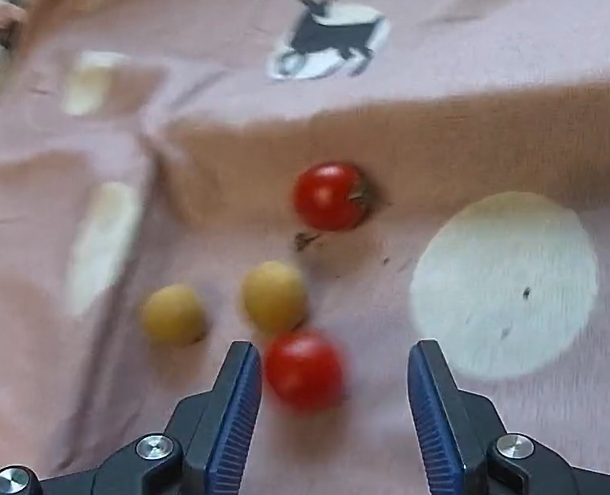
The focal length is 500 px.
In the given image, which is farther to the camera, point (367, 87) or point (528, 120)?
point (367, 87)

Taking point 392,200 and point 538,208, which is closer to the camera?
point 538,208

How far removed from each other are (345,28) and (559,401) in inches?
8.60

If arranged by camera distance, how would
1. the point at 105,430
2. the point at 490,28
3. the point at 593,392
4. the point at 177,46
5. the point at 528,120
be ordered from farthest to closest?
the point at 177,46 > the point at 490,28 > the point at 105,430 > the point at 528,120 > the point at 593,392

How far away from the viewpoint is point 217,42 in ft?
0.987

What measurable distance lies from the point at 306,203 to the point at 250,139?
0.041 meters

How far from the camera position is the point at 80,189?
0.266 m

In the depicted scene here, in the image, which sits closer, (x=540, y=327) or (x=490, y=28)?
(x=540, y=327)

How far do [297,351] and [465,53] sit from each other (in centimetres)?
14.5

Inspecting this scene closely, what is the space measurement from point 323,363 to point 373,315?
30 mm

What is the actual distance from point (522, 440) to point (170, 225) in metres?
0.186

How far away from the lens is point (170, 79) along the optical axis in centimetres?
26.1

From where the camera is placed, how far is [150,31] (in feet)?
1.152

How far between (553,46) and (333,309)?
14.0cm

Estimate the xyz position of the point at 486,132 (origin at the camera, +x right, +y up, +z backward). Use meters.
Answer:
(0.067, 0.042, -0.170)

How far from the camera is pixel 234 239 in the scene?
220 millimetres

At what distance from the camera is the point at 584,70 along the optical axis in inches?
5.86

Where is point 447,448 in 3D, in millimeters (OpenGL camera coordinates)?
(25, -36, -80)

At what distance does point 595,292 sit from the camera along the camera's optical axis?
0.145m

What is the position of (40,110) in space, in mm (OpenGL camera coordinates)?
(-226, 113, -365)

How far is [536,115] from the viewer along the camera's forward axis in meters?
0.159

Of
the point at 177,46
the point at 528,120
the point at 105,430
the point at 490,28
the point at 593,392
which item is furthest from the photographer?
the point at 177,46

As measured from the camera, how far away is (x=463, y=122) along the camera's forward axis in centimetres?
17.1
